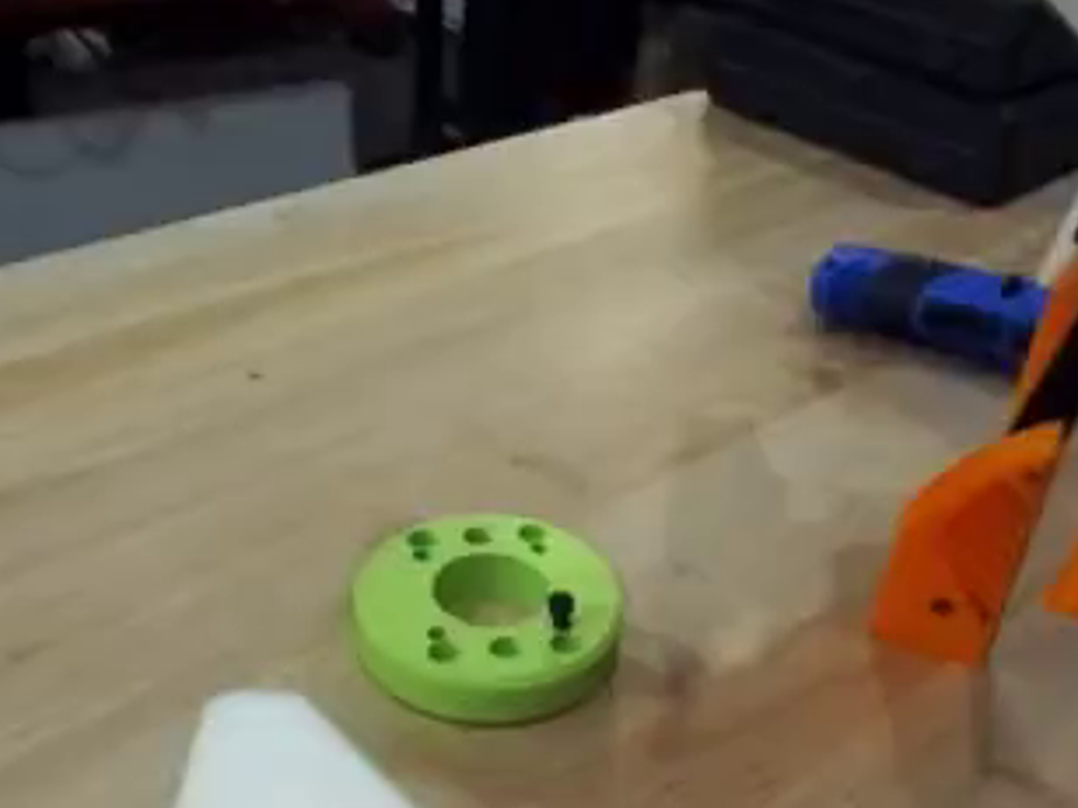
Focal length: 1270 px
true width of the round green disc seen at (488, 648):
0.086 m
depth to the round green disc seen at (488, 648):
0.398 m
